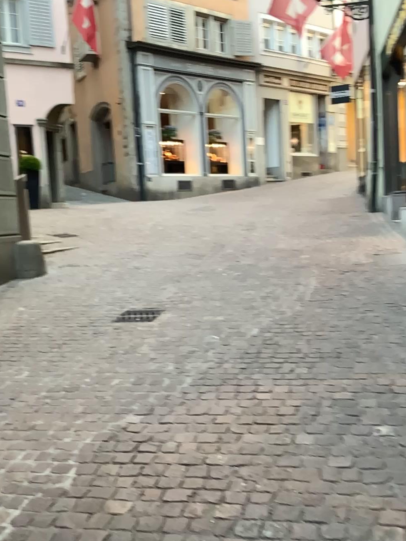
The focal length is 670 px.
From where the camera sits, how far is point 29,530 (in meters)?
2.36

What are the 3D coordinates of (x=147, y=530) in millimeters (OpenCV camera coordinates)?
(-191, 901, 2302)

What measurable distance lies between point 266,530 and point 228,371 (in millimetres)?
1752

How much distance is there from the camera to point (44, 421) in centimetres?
340

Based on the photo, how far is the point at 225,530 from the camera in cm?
226

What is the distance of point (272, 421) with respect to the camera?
3159 mm

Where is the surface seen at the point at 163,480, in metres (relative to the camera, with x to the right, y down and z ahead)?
(-0.16, 0.84, 2.65)

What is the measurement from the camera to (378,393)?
339cm

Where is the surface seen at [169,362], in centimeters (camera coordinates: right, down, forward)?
(-21, 59, 423)

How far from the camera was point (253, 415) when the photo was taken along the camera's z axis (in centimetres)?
326

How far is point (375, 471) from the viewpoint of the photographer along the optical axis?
2579 millimetres

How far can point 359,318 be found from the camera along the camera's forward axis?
15.9ft

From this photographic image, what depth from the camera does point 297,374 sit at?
150 inches
